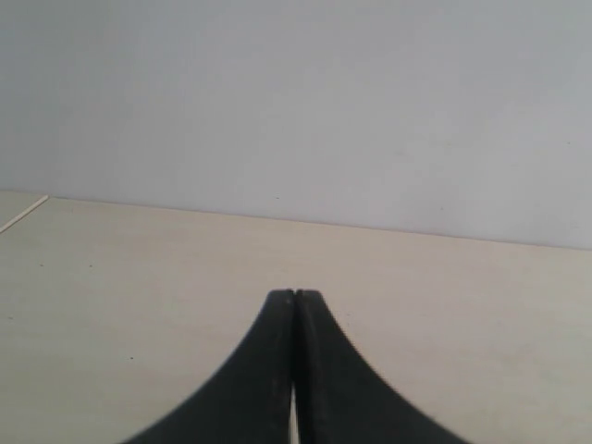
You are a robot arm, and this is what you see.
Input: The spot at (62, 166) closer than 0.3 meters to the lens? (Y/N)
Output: N
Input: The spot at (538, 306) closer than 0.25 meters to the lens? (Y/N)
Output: N
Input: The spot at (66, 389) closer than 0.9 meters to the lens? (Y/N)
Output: Y
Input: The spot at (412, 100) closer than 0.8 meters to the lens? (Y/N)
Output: Y
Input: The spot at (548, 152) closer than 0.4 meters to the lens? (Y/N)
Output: N
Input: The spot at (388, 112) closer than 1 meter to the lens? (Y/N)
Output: Y
